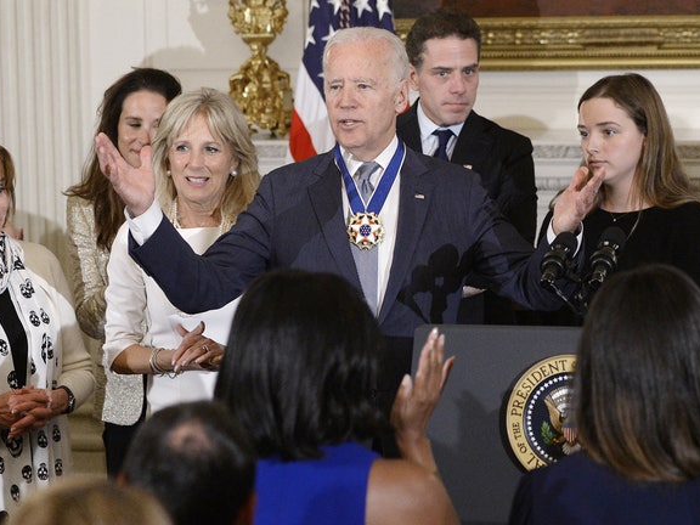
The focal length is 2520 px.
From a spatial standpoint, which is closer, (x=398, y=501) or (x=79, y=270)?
(x=398, y=501)

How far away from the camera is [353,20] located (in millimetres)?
11633

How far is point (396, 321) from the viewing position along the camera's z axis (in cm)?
687

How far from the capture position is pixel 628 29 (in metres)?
12.1

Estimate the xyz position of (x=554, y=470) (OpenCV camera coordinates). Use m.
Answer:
(0.36, 0.37, 4.46)

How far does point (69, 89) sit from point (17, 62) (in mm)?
299

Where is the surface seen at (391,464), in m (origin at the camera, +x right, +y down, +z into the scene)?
(0.07, 0.36, 4.44)

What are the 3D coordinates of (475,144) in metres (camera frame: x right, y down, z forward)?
(0.46, -0.44, 9.27)

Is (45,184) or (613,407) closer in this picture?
(613,407)

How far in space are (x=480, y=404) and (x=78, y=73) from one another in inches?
297

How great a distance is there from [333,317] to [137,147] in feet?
16.5

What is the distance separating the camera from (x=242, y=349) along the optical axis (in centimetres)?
447

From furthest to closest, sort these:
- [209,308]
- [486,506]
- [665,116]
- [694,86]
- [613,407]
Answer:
[694,86]
[665,116]
[209,308]
[486,506]
[613,407]

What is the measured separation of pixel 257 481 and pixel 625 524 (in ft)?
2.11

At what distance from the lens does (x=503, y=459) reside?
5.63 metres

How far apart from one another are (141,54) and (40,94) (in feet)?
1.82

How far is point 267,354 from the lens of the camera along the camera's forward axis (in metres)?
4.43

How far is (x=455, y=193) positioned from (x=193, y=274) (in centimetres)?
91

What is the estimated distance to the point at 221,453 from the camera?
3.63 meters

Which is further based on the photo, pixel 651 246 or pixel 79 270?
pixel 79 270

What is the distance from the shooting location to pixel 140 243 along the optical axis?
6376mm

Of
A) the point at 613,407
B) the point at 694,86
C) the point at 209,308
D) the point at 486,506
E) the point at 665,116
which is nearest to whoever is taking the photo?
the point at 613,407

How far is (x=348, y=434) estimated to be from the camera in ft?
14.8
